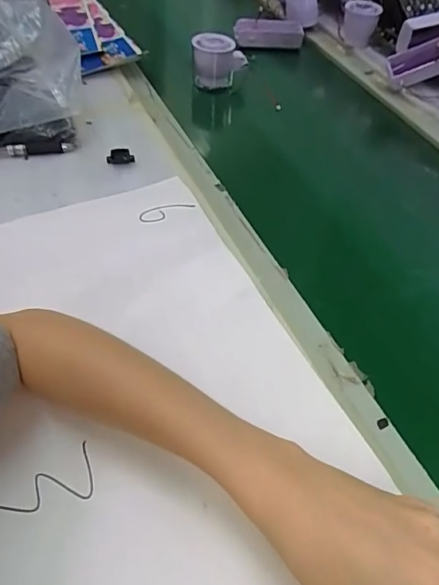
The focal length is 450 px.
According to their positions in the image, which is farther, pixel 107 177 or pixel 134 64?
pixel 134 64

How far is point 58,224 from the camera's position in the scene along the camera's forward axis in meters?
0.45

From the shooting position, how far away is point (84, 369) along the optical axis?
0.27 metres

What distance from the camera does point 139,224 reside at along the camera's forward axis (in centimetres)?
45.0

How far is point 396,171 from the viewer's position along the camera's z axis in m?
0.71

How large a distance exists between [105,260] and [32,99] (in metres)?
0.23

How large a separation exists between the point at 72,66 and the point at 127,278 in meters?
0.25

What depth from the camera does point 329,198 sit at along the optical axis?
2.398 ft

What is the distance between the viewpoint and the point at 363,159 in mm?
732

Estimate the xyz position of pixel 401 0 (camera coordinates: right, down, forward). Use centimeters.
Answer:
(27.5, -43.1, 73.3)

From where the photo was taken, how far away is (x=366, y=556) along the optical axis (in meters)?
0.18

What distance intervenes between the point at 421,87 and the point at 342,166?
0.15m

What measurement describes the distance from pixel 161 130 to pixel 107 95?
96 millimetres

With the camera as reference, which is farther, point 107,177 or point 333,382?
point 107,177

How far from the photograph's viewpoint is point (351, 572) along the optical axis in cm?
17.9

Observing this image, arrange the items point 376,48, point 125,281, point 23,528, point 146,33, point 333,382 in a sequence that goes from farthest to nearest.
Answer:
point 146,33, point 376,48, point 125,281, point 333,382, point 23,528

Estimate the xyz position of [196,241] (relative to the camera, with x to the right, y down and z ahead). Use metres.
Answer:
(-0.021, -0.044, 0.437)

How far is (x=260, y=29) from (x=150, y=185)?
44.3cm

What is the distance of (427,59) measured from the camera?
67.0 cm

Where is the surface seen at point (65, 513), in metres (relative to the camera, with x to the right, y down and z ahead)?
(-0.095, 0.138, 0.270)

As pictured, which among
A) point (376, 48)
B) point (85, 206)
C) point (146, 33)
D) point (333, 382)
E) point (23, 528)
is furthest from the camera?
point (146, 33)

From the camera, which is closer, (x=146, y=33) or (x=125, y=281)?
(x=125, y=281)

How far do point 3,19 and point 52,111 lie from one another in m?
0.09
